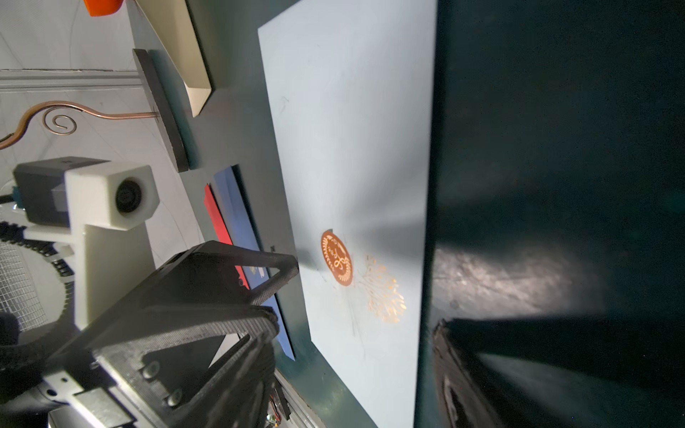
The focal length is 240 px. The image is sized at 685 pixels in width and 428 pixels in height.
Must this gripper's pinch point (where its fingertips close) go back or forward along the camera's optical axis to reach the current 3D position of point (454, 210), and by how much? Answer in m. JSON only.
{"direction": "back", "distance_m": 0.020}

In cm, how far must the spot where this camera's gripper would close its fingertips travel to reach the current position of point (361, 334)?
4.9

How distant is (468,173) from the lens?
7.0 cm

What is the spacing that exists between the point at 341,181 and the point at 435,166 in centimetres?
4.9

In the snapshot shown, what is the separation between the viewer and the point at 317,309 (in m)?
0.181

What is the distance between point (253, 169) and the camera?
201mm

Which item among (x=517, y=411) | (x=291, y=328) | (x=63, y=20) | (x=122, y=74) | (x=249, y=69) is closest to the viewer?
(x=517, y=411)

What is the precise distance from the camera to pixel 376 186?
97 millimetres

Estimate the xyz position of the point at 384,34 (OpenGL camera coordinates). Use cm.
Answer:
(1.2, 5.2, -7.7)

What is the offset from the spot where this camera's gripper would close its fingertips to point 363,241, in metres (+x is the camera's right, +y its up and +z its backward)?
(0.006, 0.037, -0.018)

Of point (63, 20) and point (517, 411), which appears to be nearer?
point (517, 411)

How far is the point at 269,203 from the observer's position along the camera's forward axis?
0.193m

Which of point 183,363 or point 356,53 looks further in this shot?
point 183,363

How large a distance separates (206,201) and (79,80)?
53.0 centimetres

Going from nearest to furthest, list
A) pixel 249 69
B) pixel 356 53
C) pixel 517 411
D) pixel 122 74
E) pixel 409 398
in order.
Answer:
1. pixel 517 411
2. pixel 356 53
3. pixel 409 398
4. pixel 249 69
5. pixel 122 74

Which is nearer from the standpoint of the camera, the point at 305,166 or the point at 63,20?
the point at 305,166

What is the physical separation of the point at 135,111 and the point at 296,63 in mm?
814

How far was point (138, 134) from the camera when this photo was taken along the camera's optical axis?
654 millimetres

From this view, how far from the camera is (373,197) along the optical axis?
10.0 cm

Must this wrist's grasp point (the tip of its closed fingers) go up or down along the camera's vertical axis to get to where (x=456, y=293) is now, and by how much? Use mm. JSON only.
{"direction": "up", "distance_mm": 24}

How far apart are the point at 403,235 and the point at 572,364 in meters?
0.056

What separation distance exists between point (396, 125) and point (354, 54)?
3.0 centimetres

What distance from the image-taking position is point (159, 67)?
39.4 cm

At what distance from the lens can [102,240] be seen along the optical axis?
5.13 inches

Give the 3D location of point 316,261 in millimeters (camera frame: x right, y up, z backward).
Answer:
(-21, -32, -160)

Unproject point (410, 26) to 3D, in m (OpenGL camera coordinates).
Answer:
(0.018, 0.050, -0.070)

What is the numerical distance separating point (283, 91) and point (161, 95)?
0.435 meters
